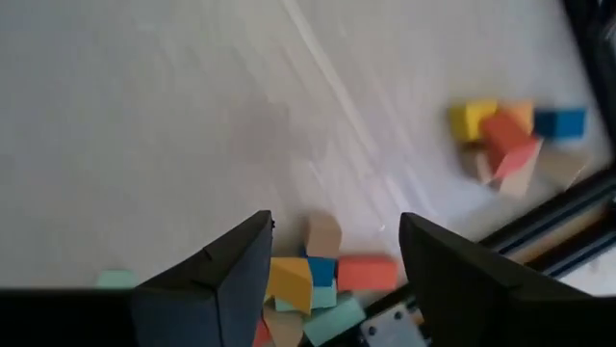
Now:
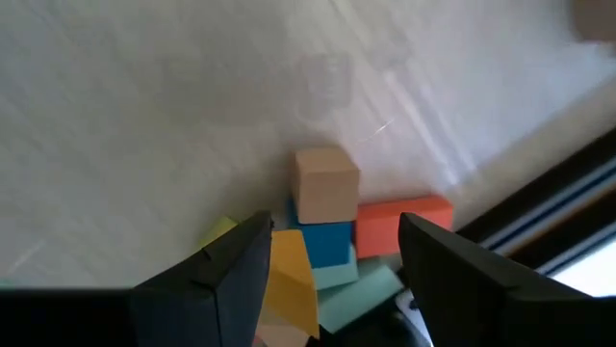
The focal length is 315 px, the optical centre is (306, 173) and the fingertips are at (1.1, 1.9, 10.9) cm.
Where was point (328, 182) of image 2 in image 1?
[325, 234]
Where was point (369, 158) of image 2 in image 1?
[350, 227]
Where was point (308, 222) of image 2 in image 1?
[312, 255]
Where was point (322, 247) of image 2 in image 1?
[317, 274]
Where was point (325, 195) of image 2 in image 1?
[322, 241]
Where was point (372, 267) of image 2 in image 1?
[345, 299]
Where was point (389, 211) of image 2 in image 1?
[359, 260]
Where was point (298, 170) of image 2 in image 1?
[309, 224]
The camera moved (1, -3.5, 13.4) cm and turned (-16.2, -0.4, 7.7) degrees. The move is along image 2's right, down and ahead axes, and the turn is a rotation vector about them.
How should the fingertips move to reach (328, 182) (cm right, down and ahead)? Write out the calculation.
Match in image 1: (325, 234)
Lens distortion: small
Corrected for the turn = (325, 234) rotated by (16.2, 0.4, -7.7) degrees = (329, 141)
Disparity in y = 141 - 182 = -41 px
Pixels from centre = 141 - 173 = -32 px
Depth = (focal length * move down - pixels from centre * move ahead) / disparity = (315 * (-3.5) - (-32) * 13.4) / (-41) = (-1102.5 - (-428.8)) / (-41) = -673.7 / (-41) = 16.4 cm
Right of the camera = (x - centre x) * depth / focal length = (328 - 306) * 16.4 / 315 = 1.1 cm
Down from the camera = (y - centre y) * depth / focal length = (182 - 173) * 16.4 / 315 = 0.5 cm
Offset = (right, down, depth) - fingertips = (1.1, 0.5, 16.4) - (1.1, 1.9, 10.9) = (0.0, -1.4, 5.5) cm
Between the fingers? no
